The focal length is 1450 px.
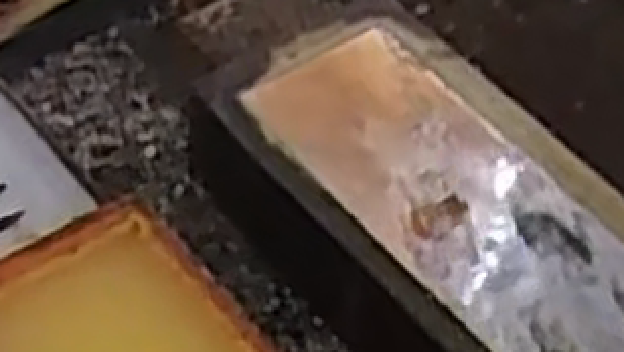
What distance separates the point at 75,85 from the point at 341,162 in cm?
21.8

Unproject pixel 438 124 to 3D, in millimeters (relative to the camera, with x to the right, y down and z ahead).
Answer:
(68, -28, 792)

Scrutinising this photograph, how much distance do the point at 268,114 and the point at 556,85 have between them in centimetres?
22.1

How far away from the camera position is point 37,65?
0.894 meters

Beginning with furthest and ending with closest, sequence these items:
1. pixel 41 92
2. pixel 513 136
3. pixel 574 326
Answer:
pixel 41 92, pixel 513 136, pixel 574 326

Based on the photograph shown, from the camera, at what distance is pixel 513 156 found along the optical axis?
0.773 m

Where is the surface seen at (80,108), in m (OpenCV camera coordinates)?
(-0.143, -0.042, 0.887)

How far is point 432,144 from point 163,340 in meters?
0.184

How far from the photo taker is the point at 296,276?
30.90 inches

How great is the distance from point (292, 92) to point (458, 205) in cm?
11.0

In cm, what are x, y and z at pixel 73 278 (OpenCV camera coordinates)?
(-12.1, 5.2, 73.0)

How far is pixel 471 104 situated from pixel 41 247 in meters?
0.249

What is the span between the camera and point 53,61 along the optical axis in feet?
2.952

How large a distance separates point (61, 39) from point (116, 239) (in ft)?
0.697

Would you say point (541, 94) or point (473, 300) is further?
point (541, 94)

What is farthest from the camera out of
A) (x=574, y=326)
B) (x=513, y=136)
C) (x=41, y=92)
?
(x=41, y=92)

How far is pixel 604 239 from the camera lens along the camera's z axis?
73.3cm

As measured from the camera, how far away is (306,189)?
749 mm

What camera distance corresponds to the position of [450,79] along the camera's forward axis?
0.814 meters

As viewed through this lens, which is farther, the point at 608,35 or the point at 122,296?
the point at 608,35

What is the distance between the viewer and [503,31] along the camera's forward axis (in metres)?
0.951

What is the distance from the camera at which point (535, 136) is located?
2.621 feet
